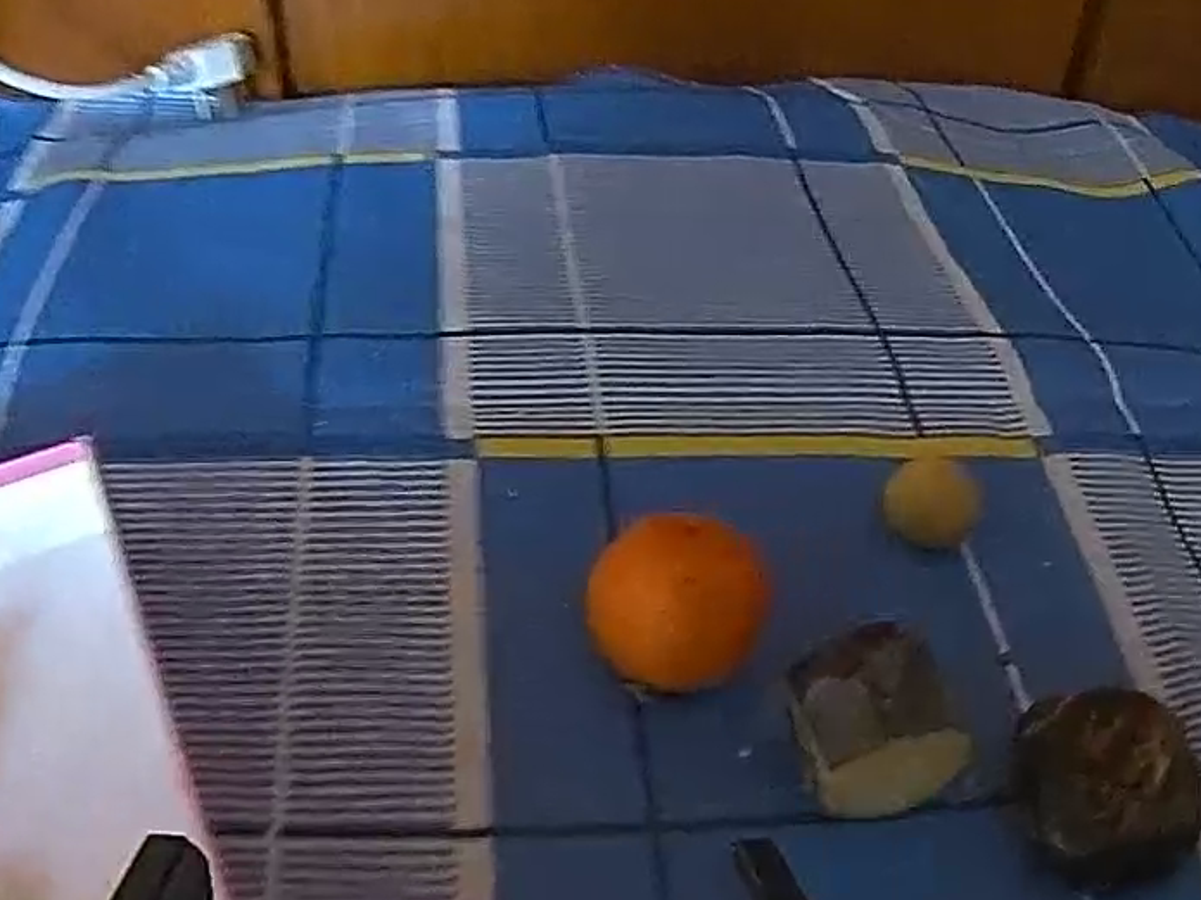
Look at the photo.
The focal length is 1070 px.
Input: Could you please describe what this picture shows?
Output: An orange, a small yellowish ball-shaped object and two dark, brownish objects rest on a blue and white checked cloth, with a pale, pink-edged object at the left and a wooden panel behind.
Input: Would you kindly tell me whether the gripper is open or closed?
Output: The gripper is open.
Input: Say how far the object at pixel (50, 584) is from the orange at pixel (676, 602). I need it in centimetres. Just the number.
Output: 14.7
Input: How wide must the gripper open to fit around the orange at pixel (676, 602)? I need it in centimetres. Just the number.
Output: 4.1
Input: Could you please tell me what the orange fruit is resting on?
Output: The orange fruit is resting on a blue and white checked cloth.
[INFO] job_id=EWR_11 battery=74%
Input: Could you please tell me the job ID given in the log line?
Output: EWR_11
